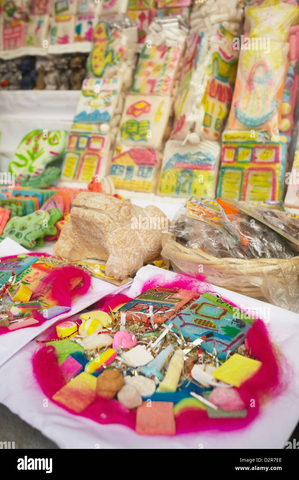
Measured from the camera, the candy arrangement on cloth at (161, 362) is 509 millimetres away.
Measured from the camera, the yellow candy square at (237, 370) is 477 millimetres away.
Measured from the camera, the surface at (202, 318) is 562 millimetres away.
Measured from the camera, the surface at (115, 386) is 461 millimetres away.
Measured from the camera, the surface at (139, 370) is 501 millimetres away.
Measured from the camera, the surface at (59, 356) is 529 millimetres away.
